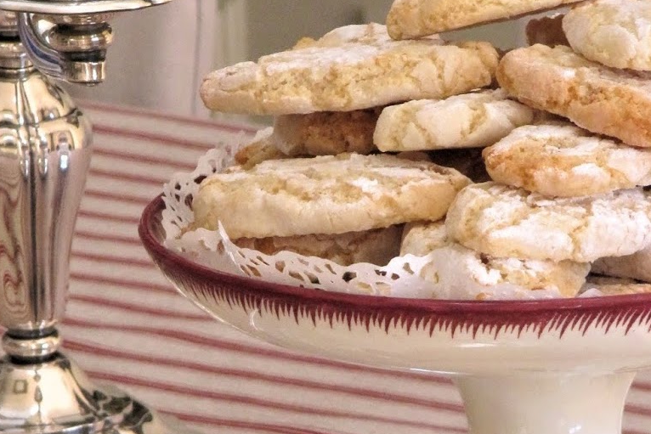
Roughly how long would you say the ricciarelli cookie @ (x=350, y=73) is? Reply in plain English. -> Along its longest axis, the ricciarelli cookie @ (x=350, y=73) measures 7.7 centimeters.
